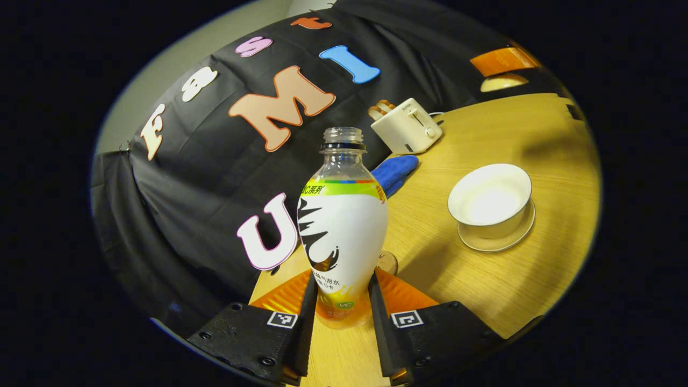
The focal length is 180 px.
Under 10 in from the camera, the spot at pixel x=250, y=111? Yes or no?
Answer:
No.
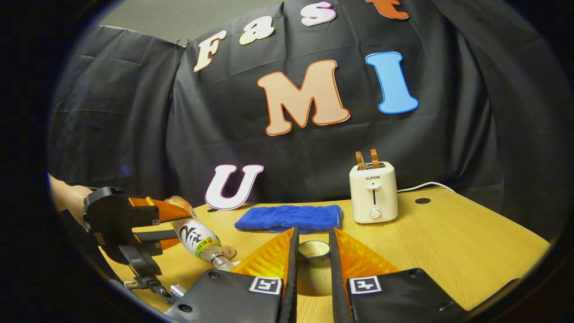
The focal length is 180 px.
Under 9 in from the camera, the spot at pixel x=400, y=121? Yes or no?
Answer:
No.
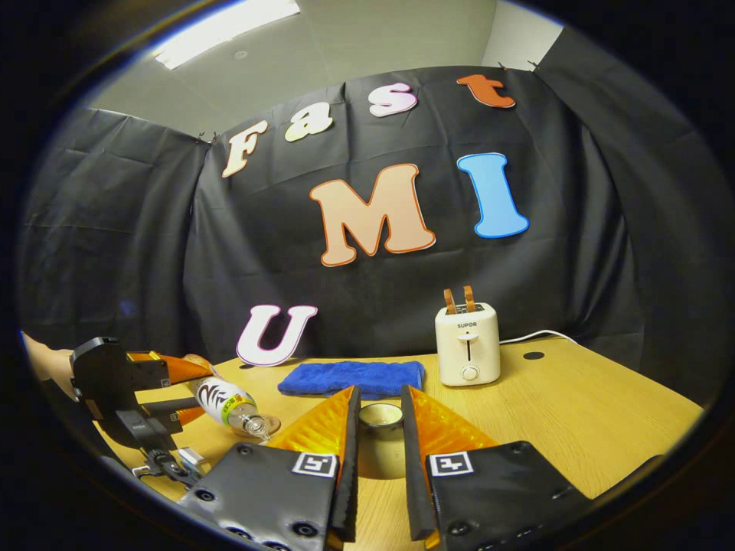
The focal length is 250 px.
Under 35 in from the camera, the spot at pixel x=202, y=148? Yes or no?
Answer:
No.
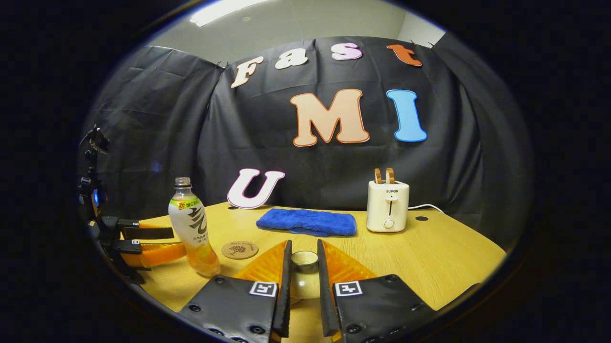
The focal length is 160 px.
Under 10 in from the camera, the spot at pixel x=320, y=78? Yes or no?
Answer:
No.
